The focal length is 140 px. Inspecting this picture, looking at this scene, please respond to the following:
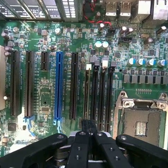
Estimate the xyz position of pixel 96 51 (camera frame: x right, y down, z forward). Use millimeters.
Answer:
(16, -44, 189)

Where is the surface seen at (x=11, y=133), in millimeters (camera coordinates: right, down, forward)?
(-103, 72, 190)

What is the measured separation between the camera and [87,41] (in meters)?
0.188

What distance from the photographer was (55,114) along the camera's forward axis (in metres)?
0.184

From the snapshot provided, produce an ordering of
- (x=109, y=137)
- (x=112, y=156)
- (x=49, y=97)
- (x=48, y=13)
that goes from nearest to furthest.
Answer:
(x=112, y=156)
(x=109, y=137)
(x=48, y=13)
(x=49, y=97)

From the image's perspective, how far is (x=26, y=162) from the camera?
0.075 metres

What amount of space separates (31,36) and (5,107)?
0.107 m

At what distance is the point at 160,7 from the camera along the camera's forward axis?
160mm

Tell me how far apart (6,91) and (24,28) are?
0.092 m

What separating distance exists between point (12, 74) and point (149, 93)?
18.8 cm

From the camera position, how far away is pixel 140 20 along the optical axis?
0.589 ft

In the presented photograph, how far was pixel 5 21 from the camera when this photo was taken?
18.3cm

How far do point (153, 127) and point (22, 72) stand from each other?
0.197 metres

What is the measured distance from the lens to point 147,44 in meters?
0.188

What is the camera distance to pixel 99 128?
19.0cm

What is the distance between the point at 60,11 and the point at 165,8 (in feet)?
0.392

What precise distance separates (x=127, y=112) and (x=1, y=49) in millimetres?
187

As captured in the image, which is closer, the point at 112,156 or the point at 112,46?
the point at 112,156

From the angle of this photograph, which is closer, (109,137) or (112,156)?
(112,156)

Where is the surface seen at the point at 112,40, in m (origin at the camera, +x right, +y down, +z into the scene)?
(0.039, -0.059, 0.189)

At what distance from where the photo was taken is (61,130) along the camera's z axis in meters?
0.189

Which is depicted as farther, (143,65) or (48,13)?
(143,65)

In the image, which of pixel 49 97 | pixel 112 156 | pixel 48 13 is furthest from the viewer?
pixel 49 97
